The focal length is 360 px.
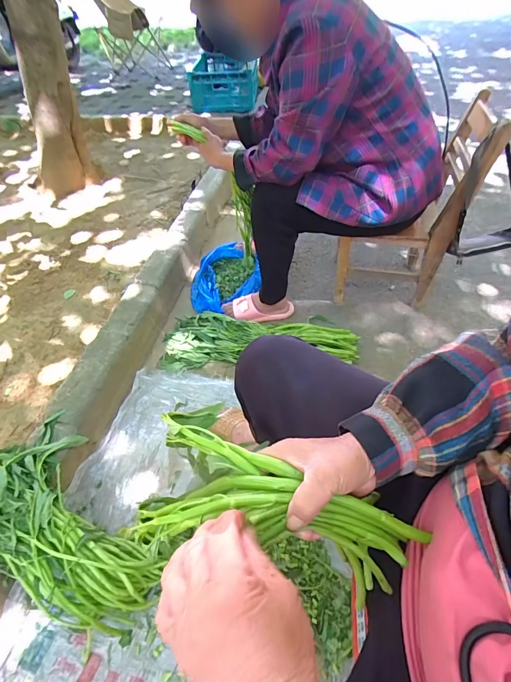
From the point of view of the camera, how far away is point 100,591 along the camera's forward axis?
63.5 centimetres

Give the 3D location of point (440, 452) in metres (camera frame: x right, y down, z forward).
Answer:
(0.158, 0.095, 0.305)

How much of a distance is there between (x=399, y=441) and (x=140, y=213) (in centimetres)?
165.8

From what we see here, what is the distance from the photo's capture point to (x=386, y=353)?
1.073m

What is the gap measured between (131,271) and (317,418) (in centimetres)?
115.6

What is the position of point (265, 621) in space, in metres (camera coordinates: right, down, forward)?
(0.005, 0.157, 0.200)

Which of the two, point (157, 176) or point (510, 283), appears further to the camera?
point (157, 176)

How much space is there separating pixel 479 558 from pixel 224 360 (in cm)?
87.1

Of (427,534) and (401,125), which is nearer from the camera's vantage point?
(427,534)

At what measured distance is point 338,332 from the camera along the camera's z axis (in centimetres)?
104.8

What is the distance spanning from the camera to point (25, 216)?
5.766ft

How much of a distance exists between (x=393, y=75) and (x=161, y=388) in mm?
925

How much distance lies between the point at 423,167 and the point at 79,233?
1.383 meters

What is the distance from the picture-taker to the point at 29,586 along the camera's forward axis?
620mm

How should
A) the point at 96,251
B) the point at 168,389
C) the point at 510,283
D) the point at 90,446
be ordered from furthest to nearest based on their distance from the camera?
the point at 96,251, the point at 510,283, the point at 168,389, the point at 90,446

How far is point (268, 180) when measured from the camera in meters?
0.852

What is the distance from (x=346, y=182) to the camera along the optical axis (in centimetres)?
89.3

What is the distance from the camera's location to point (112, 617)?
64.5 centimetres

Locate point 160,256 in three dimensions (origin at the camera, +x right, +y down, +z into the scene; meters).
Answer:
(-0.337, -0.299, 1.268)

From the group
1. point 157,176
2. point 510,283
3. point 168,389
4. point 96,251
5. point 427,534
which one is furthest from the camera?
point 157,176

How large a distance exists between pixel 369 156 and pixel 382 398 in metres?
0.696

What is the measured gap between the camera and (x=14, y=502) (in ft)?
2.168

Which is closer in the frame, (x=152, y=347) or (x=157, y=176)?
(x=152, y=347)
